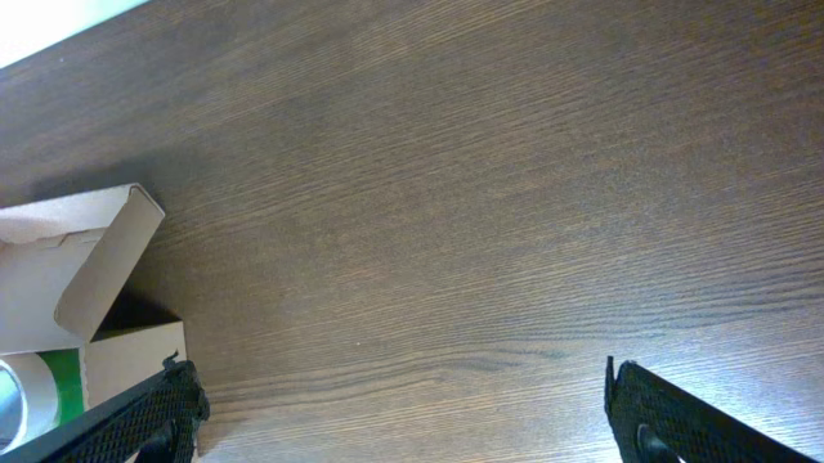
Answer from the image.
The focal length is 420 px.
Euclidean distance to the pale tape roll from fingertips = 42.1 cm
